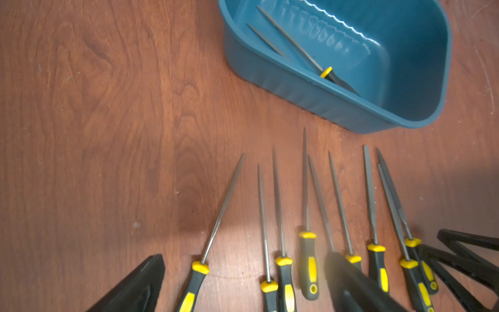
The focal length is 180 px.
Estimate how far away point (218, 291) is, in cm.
17.4
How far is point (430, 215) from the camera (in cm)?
23.8
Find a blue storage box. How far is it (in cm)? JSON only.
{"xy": [383, 41], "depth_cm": 23.9}
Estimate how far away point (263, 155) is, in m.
0.20
